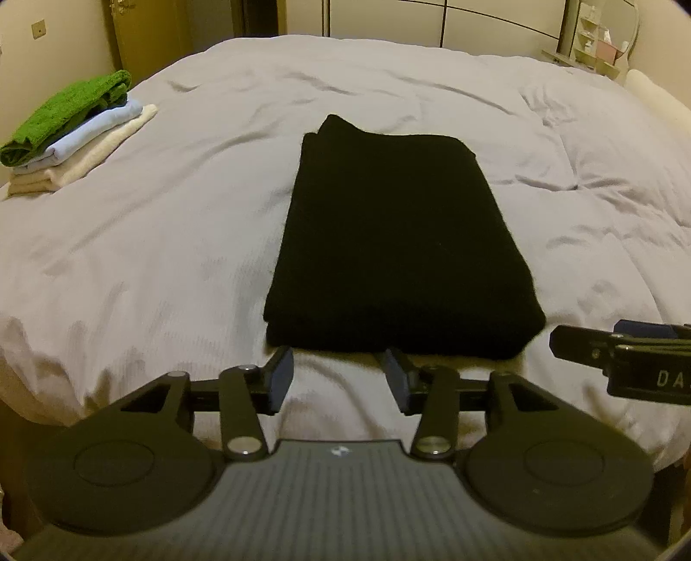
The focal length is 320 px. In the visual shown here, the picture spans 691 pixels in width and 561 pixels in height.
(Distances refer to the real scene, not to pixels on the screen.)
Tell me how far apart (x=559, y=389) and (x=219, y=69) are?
91.1 cm

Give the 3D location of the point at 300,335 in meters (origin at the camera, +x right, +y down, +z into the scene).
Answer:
(-0.026, 0.038, 0.210)

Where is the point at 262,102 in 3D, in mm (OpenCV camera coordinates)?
(-149, -338, 548)

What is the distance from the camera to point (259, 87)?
0.588 metres

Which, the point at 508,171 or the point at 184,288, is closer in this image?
the point at 184,288

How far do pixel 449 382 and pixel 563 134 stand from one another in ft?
2.430

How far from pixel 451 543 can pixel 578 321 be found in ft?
0.941

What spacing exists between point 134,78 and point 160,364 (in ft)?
6.917

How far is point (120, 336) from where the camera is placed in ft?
0.712

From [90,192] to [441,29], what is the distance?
2283 mm

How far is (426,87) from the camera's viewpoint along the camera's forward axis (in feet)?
2.180

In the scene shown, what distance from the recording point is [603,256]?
0.305 m

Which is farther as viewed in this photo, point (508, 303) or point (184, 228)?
point (184, 228)

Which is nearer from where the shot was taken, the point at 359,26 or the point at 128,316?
the point at 128,316

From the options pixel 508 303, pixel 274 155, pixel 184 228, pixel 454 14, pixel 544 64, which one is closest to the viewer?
pixel 508 303

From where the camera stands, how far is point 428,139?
0.330 metres

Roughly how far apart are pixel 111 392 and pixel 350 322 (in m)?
0.196

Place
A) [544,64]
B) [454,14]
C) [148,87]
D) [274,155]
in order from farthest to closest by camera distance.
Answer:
1. [454,14]
2. [544,64]
3. [148,87]
4. [274,155]

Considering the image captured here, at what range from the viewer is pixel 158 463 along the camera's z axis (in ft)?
0.162

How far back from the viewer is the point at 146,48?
140.7 centimetres

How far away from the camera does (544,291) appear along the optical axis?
257mm

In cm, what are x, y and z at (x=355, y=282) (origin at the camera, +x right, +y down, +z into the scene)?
(1.1, 0.3, 21.1)

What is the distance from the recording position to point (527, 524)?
0.113 feet
